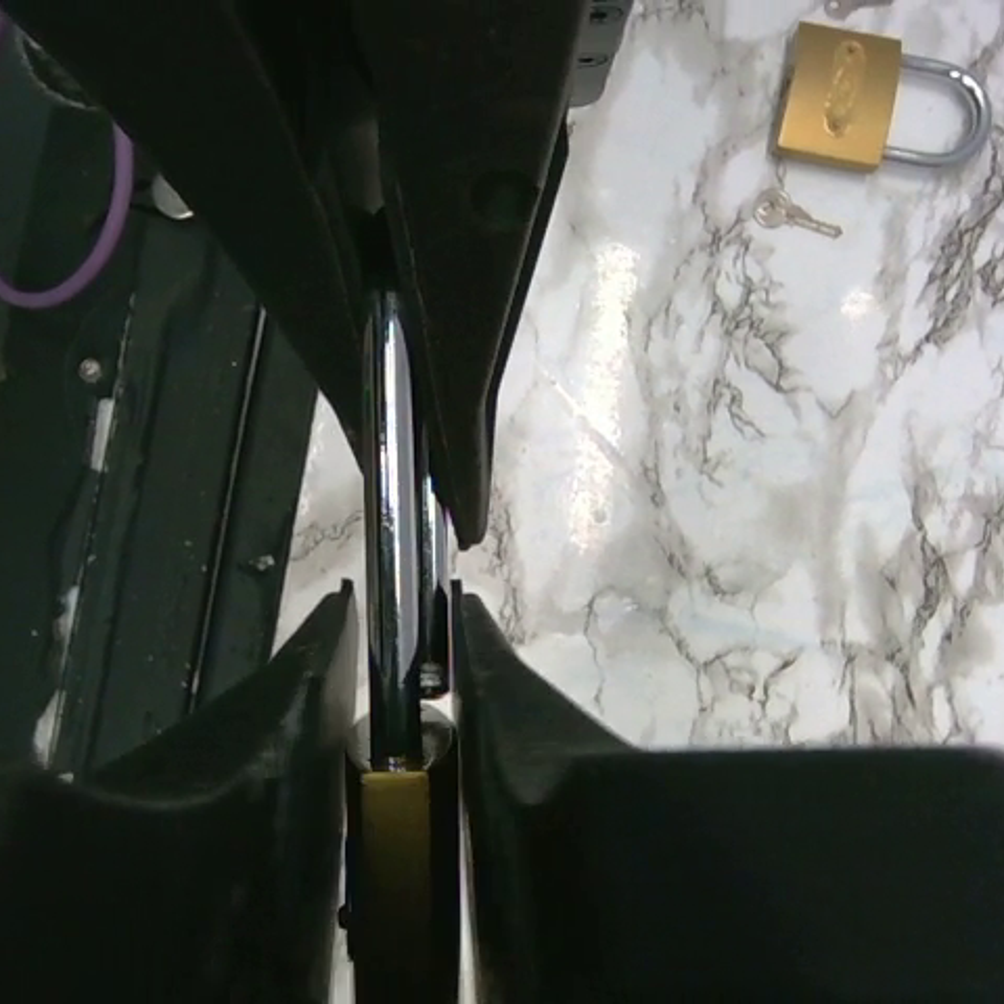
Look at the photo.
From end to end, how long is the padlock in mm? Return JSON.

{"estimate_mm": 105}

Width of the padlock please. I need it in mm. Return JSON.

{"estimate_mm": 64}

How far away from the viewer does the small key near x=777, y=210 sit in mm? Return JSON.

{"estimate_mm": 405}

